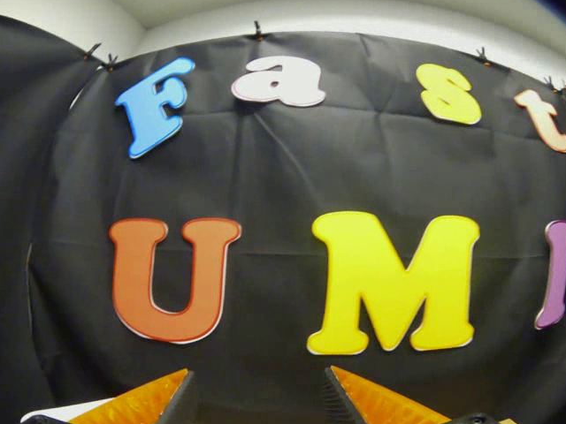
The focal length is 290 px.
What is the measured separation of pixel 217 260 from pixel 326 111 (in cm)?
45.6

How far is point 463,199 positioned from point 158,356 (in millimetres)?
736

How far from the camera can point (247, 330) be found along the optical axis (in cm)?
48.0

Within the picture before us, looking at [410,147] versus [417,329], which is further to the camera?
[410,147]

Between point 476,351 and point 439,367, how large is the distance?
0.303 feet

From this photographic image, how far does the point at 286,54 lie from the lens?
70.4cm

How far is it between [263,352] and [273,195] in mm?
352

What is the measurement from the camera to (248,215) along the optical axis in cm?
56.6

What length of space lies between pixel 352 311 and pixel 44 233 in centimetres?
75.5

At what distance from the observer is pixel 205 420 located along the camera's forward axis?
43.2cm

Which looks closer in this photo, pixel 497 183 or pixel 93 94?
pixel 497 183

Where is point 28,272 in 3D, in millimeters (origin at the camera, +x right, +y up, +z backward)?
(-657, -141, -496)

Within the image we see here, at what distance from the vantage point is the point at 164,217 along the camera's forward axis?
577 millimetres

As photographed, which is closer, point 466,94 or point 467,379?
point 467,379

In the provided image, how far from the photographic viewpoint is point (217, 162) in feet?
2.005

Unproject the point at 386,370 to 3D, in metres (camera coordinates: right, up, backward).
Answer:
(0.203, -0.325, -0.423)

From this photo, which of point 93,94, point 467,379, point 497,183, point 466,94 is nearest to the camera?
point 467,379

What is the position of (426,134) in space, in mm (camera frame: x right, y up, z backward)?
(324, 212, -567)

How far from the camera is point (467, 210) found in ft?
1.639

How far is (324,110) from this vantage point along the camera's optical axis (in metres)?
0.632

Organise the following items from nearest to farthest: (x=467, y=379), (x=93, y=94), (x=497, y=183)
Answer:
(x=467, y=379) → (x=497, y=183) → (x=93, y=94)

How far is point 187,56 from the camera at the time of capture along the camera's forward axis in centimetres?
72.7

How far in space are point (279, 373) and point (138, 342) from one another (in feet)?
0.992
